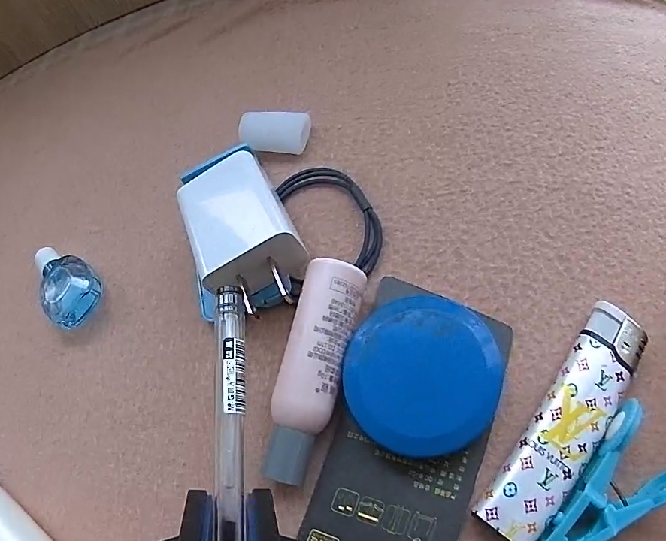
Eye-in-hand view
> Of the dark card at (391, 524) and the spot at pixel (469, 70), which lies nearer to the camera?
dark card at (391, 524)
> How far from the camera would you say the spot at pixel (116, 399) is, in millimetres?
168
> Quick sanity check: the blue round lid at (421, 381) more than 180 mm out from the camera? Answer yes or no.
No.
> Can you measure the dark card at (391, 524) to the blue clip at (609, 494), in millimetres?
70
> Compute the depth of the small blue bottle at (69, 290) in camera coordinates. [millimetres]
181
> Can you tell how far the patterned lighter at (564, 433) is from the camera, in millimetres?
119
> Relative to the camera, is the white charger at (240, 231) farther off than the spot at pixel (88, 163)? Answer yes or no.
No.
> Give an estimate of the distance between the patterned lighter at (564, 433) and the pink tube at (312, 351). [millimetres]
81
